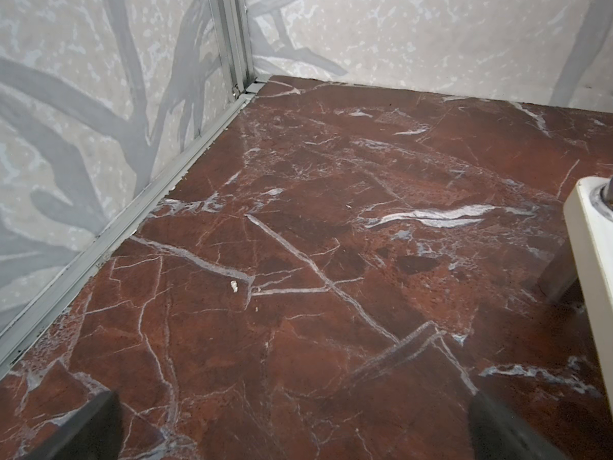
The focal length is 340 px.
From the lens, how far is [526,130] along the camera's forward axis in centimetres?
33.1

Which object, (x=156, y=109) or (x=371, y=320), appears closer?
(x=371, y=320)

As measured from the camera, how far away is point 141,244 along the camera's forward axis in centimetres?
25.6

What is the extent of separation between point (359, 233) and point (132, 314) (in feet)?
0.52

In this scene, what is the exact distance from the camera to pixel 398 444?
16.6 cm

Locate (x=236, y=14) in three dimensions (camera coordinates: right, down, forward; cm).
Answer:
(-8.7, -24.8, 41.3)

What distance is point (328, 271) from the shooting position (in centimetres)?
23.2

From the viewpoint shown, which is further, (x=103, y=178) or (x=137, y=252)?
(x=103, y=178)

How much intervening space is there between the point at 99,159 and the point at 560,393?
1.232ft

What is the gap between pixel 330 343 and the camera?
19.9 centimetres

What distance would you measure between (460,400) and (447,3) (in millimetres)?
363

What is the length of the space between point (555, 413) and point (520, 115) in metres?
0.28

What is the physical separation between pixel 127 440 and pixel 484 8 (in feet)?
1.48

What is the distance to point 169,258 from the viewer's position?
0.803ft

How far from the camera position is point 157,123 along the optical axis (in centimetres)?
37.6

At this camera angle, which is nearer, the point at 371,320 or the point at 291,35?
the point at 371,320

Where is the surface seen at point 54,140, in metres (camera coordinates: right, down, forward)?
(-0.206, -0.069, 0.274)

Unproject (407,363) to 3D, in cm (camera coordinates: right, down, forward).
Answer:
(5.4, 6.7, 19.1)

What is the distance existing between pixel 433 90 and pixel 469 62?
0.155 ft

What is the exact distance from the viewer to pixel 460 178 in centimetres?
28.9

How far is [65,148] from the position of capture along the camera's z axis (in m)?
0.28

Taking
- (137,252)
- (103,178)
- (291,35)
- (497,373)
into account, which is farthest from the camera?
(291,35)

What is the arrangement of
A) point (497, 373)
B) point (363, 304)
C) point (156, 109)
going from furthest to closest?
point (156, 109), point (363, 304), point (497, 373)
